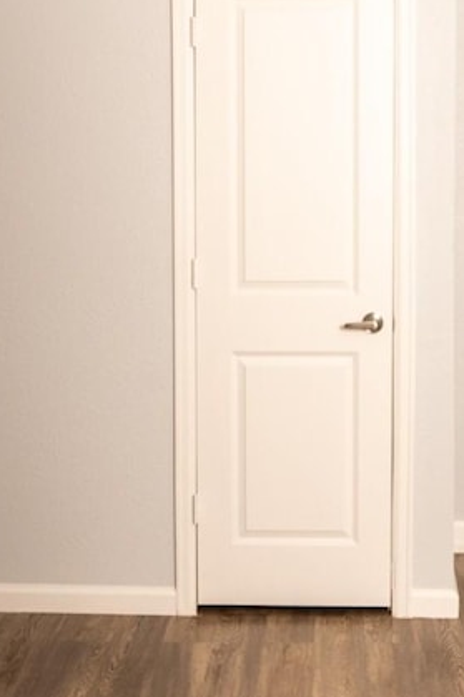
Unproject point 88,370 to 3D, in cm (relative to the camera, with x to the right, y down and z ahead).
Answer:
(-46, 6, 369)

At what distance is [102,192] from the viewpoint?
11.8 feet

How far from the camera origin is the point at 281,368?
3648mm

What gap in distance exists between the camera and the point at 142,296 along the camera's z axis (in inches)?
143

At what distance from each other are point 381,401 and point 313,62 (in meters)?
1.10

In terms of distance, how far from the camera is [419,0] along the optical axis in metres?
3.40

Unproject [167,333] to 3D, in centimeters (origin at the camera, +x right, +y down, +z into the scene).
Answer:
(-21, -5, 365)

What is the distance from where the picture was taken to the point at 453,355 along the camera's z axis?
3693mm

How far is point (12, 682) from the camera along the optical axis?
10.9ft

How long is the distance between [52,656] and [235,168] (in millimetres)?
1560

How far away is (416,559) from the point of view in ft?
12.1

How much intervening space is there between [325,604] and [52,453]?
3.29 feet

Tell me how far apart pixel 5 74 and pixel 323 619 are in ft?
6.56

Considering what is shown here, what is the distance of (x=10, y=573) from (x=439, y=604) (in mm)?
1387

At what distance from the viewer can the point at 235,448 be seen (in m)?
3.70

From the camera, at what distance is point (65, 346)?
3.69m

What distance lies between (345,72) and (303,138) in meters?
0.24

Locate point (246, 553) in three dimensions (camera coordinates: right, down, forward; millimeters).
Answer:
(52, 651, 3736)
